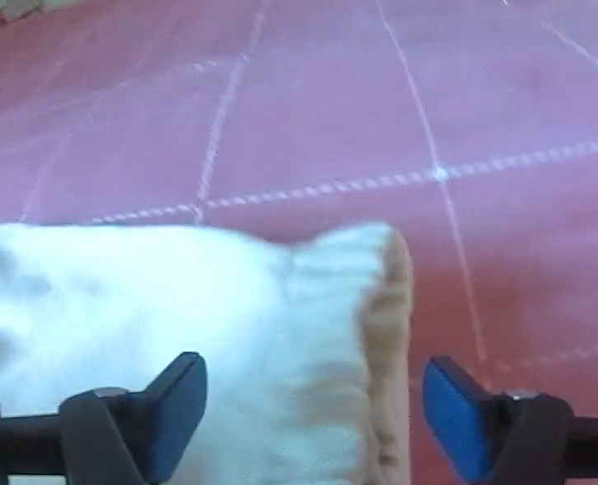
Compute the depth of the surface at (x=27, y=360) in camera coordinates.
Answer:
28.3cm
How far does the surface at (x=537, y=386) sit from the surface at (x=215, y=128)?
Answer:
33.1cm
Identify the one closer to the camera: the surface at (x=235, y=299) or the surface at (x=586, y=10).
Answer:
The surface at (x=235, y=299)
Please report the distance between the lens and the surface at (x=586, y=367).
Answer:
24.0cm
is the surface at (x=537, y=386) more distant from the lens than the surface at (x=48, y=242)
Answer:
No
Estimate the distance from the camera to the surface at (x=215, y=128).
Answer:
48.1cm
